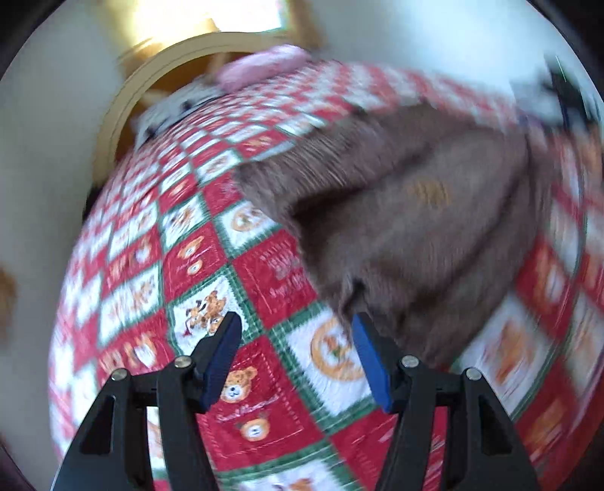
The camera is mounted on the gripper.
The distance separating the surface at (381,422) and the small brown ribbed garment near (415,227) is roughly 18.2 centimetres.
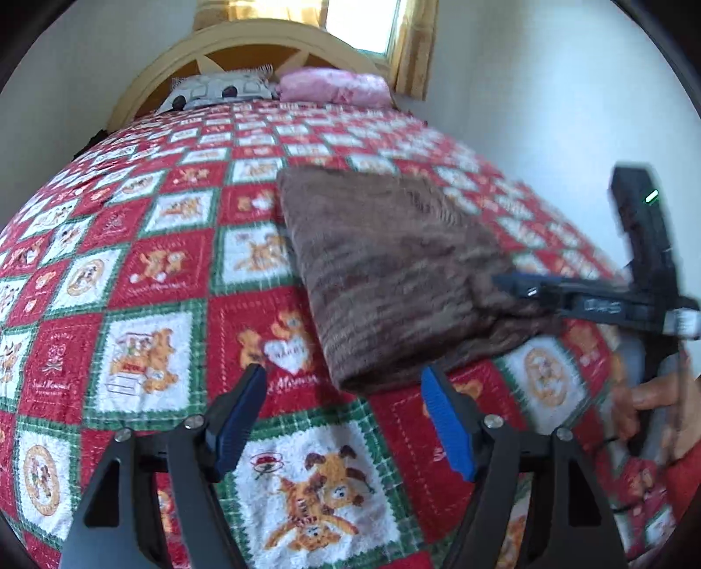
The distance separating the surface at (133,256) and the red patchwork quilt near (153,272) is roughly 4.0 centimetres.
